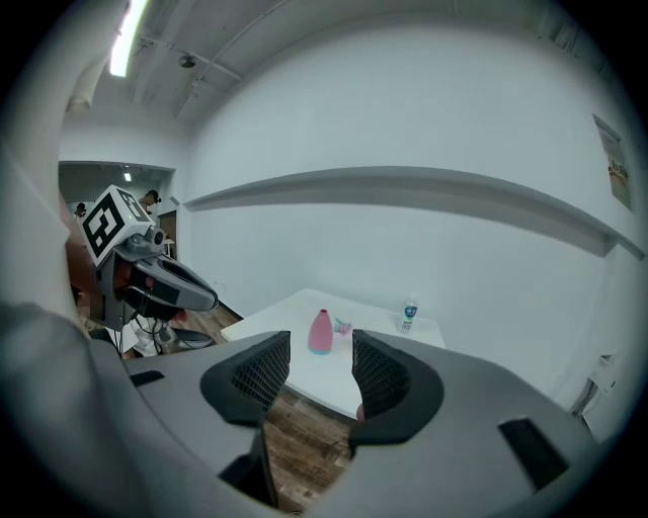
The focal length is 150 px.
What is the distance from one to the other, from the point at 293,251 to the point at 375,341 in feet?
3.527

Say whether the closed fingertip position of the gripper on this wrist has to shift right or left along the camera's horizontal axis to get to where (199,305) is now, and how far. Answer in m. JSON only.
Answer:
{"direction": "left", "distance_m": 0.141}

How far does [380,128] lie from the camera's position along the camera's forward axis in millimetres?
598

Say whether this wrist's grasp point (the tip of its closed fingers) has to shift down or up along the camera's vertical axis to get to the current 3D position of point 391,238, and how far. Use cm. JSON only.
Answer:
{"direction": "up", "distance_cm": 15.3}

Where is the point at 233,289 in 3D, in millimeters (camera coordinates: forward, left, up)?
(1650, 1042, -391)

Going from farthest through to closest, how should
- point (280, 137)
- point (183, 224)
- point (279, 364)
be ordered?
point (183, 224) → point (280, 137) → point (279, 364)

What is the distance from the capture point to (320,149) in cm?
76.5

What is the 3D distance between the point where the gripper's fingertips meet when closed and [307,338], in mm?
504

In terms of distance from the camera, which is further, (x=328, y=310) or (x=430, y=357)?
(x=328, y=310)

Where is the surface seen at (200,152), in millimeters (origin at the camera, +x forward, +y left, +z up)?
(1701, 1832, 1595)

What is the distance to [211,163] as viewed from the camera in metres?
1.484

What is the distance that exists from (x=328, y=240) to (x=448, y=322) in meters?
0.849

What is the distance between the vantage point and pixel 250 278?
1443 millimetres

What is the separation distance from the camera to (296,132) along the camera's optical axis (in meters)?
0.836

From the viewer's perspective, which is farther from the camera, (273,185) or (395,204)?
(273,185)

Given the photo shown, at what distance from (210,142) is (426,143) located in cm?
247.8

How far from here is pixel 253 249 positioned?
1.372 meters

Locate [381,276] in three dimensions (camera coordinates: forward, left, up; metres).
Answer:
(0.825, -0.335, -0.112)

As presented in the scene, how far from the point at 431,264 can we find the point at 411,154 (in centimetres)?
54.0

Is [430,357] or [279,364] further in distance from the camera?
[279,364]

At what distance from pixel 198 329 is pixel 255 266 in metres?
1.059

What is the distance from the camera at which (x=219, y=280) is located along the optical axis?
1.835 meters

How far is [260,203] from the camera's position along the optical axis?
4.177 feet

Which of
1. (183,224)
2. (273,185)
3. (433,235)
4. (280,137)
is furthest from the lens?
(183,224)

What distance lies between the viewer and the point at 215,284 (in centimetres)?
192.0

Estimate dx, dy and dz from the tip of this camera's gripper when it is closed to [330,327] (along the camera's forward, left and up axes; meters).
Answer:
(0.363, -0.036, -0.175)

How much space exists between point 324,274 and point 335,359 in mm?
607
